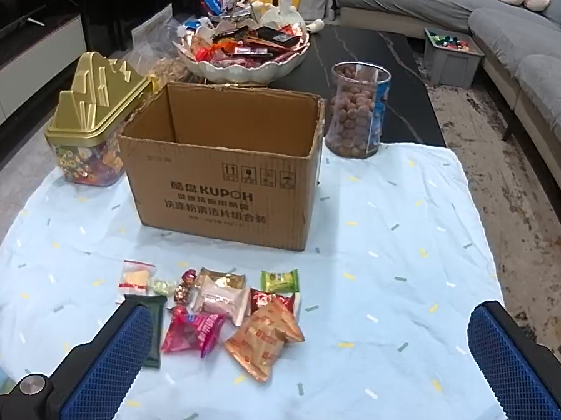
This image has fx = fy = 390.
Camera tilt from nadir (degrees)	46
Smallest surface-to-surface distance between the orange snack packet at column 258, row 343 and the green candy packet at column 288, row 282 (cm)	4
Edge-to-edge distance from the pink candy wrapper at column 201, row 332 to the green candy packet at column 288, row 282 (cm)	7
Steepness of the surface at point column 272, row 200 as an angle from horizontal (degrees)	90
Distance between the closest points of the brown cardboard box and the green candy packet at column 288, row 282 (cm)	3
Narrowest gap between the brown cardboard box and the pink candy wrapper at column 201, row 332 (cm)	11
